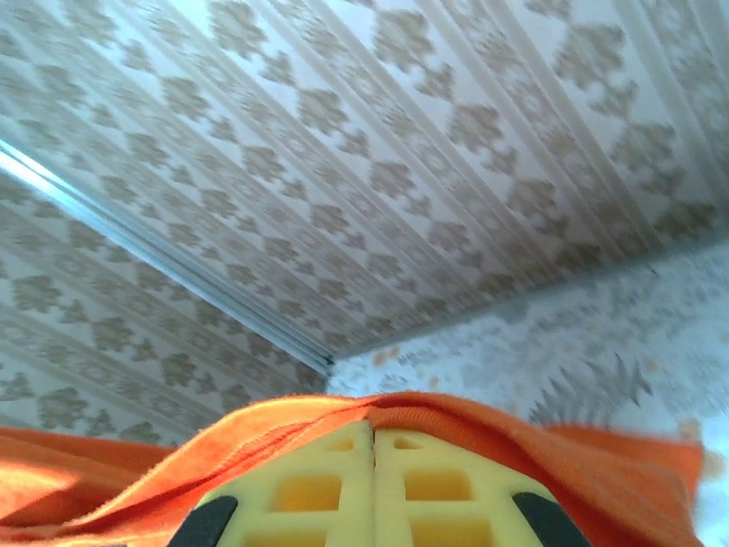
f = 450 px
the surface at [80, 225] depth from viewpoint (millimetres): 818
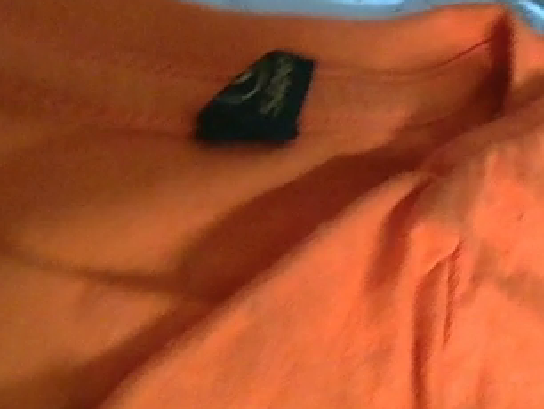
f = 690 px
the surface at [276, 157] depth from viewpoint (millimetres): 122
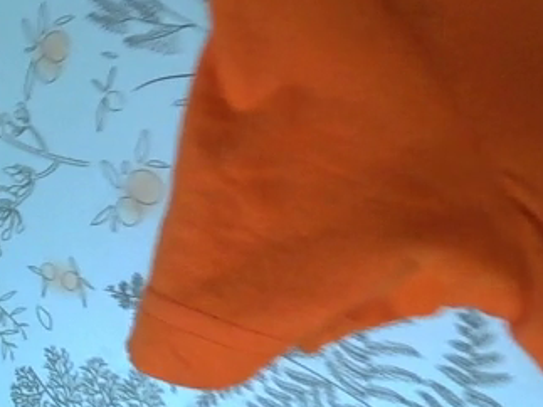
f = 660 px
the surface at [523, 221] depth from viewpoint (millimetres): 177
